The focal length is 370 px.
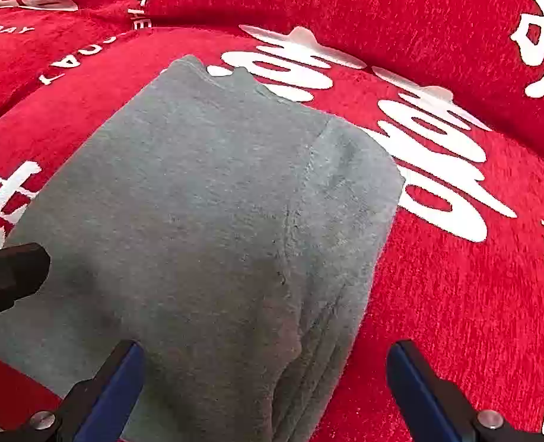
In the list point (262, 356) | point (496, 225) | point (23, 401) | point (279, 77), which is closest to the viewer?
point (262, 356)

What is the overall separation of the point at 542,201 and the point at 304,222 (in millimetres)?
343

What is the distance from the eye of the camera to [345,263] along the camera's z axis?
0.19 meters

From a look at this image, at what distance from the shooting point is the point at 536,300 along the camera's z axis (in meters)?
0.25

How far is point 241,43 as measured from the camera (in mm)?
461

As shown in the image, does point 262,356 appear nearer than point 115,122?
Yes

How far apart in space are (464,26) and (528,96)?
12.3 cm

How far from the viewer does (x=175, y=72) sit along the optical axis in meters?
0.29

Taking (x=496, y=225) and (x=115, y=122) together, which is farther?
(x=496, y=225)

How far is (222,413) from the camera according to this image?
0.14m

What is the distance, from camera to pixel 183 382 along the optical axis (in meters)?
0.15

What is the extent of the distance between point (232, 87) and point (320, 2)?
19.8cm

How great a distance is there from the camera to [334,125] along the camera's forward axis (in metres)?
0.27

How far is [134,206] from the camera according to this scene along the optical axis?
19.9 centimetres

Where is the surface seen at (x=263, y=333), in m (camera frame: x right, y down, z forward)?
(-0.004, 0.050, 0.157)

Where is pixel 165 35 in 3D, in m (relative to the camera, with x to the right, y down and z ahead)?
(-0.151, -0.269, 0.467)

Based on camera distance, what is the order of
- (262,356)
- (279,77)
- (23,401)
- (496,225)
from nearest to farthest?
(262,356)
(23,401)
(496,225)
(279,77)

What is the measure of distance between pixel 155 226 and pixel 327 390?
0.13m

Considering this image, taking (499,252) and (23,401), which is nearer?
(23,401)

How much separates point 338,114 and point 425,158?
0.325 ft

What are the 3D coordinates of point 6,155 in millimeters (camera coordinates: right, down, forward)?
(-245, -67, 273)

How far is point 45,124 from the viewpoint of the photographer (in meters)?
0.30

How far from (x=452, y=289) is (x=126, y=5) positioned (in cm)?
57.5
